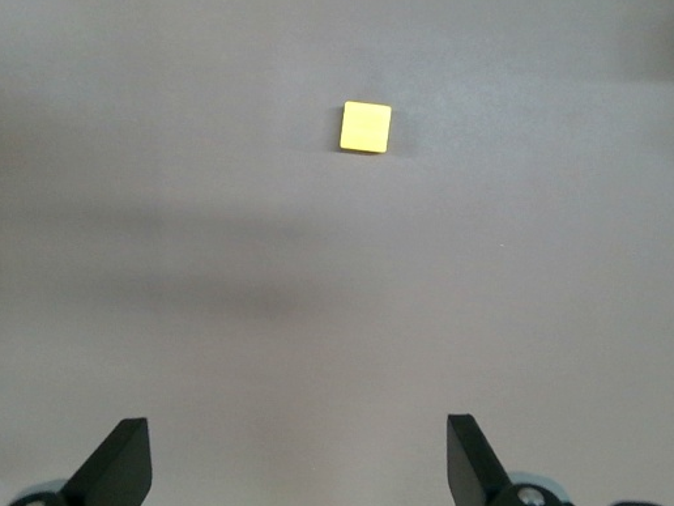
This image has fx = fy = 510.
In camera coordinates, the point at [180, 357] has a depth of sixty-five centimetres.
Measured in 3D, the distance from the yellow block at [367, 127] to the point at [25, 157] is forty-two centimetres.
The z-distance from the camera to the point at [295, 504] is sixty-eight centimetres.
